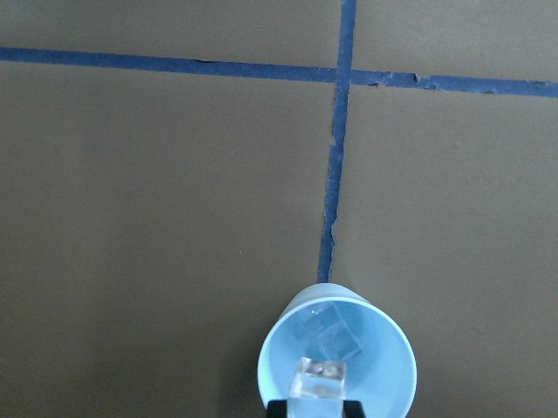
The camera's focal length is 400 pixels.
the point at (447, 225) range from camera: 11in
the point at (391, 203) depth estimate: 11in
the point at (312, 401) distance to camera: 6in
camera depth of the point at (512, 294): 11in
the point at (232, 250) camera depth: 11in
